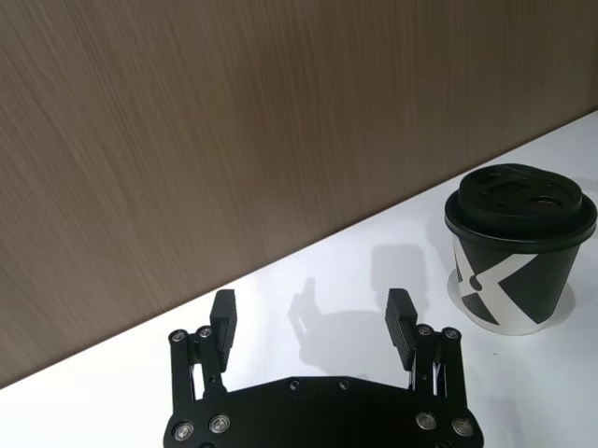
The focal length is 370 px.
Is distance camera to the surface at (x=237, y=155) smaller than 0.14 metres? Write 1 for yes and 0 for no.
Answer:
0
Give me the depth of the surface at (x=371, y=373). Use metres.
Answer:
0.267 metres
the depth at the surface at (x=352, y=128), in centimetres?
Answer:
40.4 centimetres
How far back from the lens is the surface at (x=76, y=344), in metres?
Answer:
0.355 metres
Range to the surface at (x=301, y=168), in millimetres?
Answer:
392 millimetres
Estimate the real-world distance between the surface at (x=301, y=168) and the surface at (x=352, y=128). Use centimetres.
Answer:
7.4 centimetres
